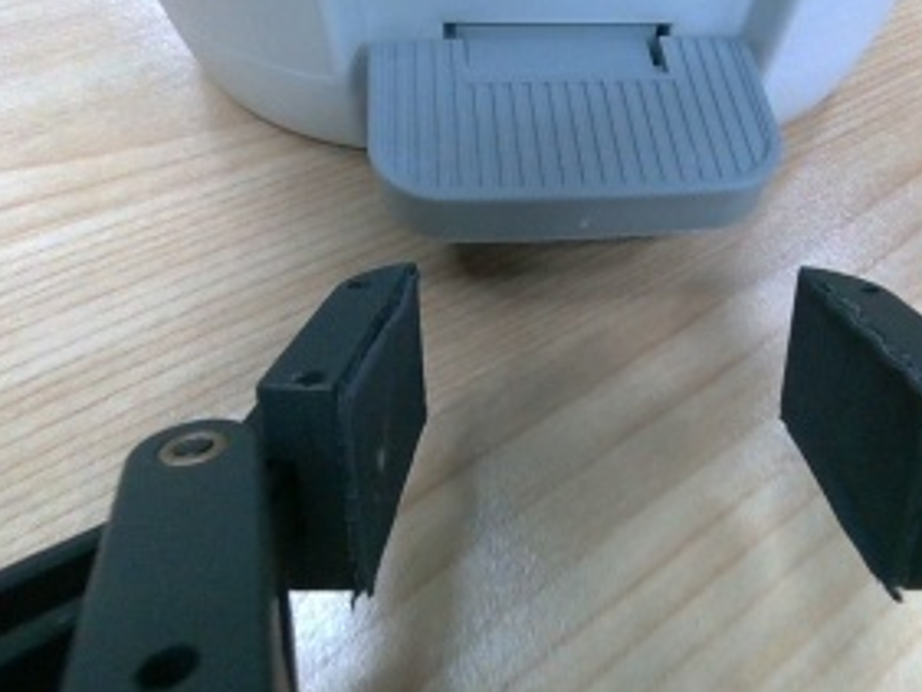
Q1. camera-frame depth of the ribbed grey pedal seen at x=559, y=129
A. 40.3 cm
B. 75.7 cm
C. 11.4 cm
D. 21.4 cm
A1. C

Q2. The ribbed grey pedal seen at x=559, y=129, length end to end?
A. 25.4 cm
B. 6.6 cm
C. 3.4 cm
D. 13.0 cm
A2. B

